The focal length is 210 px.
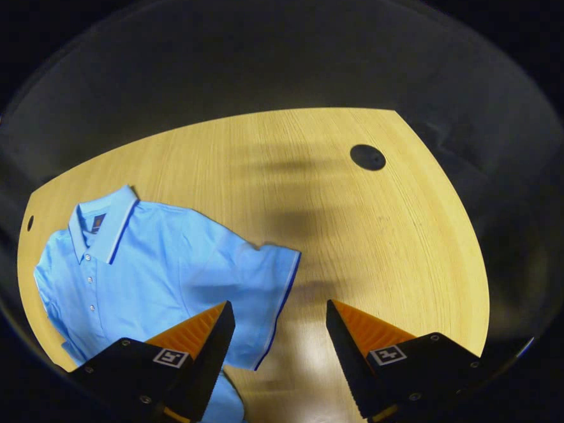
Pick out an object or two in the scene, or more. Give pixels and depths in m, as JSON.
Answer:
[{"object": "light-blue polo shirt", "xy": [154, 268], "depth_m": 0.184}, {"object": "wooden table", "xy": [376, 235], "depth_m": 0.209}]

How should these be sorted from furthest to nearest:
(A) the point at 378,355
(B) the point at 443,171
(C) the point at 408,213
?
1. (B) the point at 443,171
2. (C) the point at 408,213
3. (A) the point at 378,355

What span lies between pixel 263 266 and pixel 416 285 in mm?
173

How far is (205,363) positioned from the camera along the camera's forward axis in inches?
2.65

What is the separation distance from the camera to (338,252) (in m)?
0.202

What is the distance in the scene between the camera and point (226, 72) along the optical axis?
207mm

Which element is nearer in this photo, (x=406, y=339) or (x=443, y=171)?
(x=406, y=339)

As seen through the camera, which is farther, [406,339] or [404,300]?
[404,300]

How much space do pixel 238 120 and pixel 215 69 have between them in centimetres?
11.7

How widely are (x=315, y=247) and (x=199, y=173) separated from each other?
184 mm

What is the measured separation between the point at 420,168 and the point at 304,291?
26.0 centimetres

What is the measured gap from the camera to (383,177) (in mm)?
246

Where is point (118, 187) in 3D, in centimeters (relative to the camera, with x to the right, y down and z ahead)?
(-26.9, -4.8, 25.4)

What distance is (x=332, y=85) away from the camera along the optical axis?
0.256m

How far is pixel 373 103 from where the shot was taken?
30.0 centimetres

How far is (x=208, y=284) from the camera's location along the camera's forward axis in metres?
0.188

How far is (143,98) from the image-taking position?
20.7 centimetres

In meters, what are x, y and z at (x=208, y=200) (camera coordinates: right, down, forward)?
(-0.089, -0.015, 0.235)
